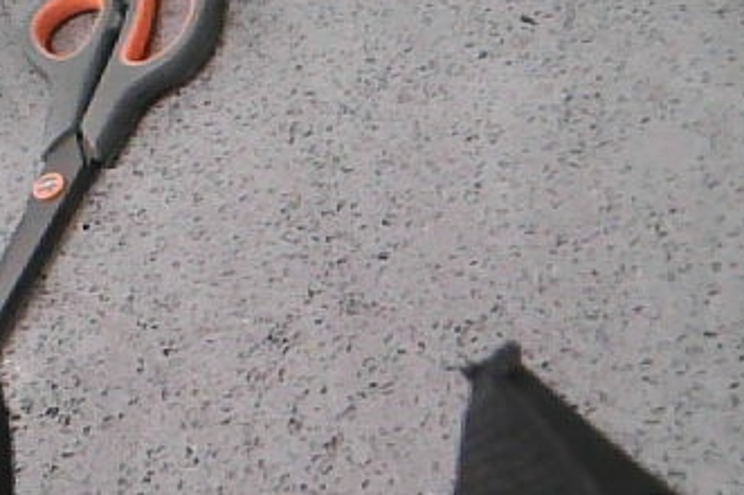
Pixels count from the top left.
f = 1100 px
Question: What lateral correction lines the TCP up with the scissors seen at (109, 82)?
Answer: left: 44 mm

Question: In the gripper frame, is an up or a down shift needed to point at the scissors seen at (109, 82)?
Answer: down

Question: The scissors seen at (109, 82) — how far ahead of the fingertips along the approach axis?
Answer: approx. 269 mm

